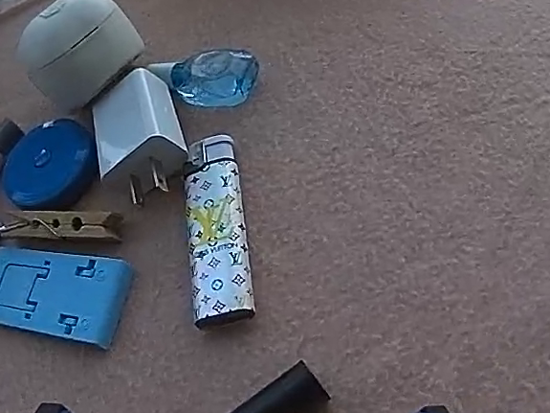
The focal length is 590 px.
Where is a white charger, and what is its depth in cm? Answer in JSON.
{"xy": [139, 134], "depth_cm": 23.3}
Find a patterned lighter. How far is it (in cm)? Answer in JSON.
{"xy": [221, 246], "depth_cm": 22.2}
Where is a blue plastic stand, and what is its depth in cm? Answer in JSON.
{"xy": [53, 298], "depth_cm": 23.9}
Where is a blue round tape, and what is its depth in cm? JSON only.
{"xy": [45, 163], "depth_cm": 26.5}
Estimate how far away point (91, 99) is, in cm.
26.0
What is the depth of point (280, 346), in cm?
20.9
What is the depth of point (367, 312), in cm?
20.5
